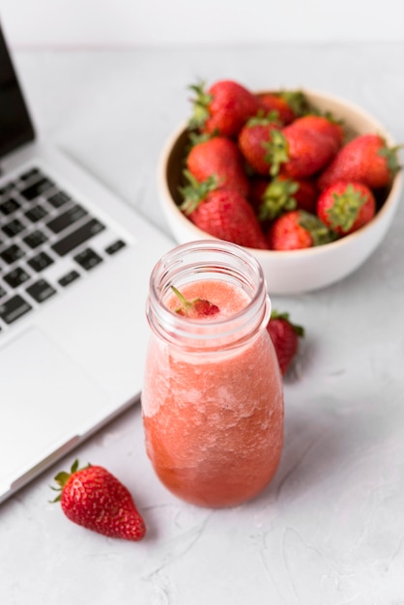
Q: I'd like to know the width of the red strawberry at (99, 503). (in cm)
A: Around 3.0 cm.
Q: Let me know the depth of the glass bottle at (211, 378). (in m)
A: Around 0.536 m.
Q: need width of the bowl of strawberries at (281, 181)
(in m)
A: Around 0.144 m.
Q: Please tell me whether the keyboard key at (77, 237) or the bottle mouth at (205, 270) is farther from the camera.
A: The keyboard key.
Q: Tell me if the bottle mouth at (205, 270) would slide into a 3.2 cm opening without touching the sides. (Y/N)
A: N.
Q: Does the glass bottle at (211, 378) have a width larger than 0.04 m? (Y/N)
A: Y.
